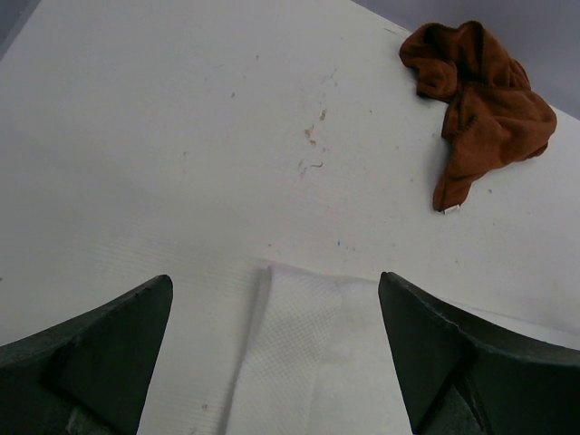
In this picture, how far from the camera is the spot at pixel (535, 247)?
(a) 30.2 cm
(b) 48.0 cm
b
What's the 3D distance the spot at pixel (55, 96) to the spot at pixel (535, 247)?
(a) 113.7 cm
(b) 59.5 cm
b
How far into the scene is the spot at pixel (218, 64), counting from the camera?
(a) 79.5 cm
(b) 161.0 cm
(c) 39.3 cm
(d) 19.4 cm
c
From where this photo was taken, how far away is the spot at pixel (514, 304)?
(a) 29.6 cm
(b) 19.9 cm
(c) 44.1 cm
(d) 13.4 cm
c
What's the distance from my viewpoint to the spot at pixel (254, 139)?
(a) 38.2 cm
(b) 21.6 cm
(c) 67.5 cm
a
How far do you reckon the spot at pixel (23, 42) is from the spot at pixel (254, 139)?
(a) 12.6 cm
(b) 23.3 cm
b
